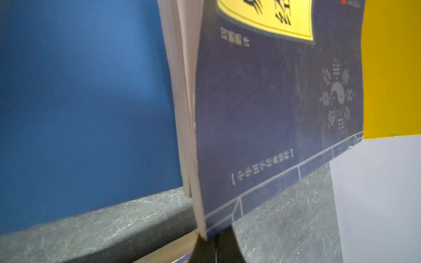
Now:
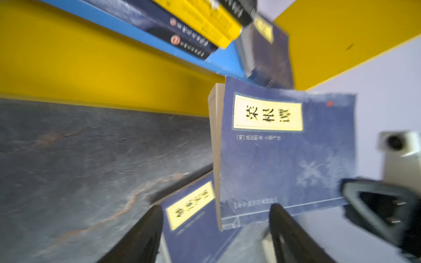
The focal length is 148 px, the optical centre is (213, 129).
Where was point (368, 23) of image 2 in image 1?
out of view
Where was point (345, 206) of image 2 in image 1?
moved
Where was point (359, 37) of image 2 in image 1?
out of view
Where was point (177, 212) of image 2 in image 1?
out of view
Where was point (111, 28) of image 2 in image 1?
out of view
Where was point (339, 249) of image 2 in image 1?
out of view
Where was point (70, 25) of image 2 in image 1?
out of view
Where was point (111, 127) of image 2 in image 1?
out of view
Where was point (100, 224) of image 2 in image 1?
out of view
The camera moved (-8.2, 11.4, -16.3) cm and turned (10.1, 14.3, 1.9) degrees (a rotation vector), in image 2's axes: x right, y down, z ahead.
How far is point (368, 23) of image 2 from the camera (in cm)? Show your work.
Match in image 1: out of view, so can't triangulate
Depth by eye ≈ 26.5 cm
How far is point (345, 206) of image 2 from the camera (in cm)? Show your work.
Match in image 1: it moved, so can't triangulate
Depth by eye ≈ 20.1 cm
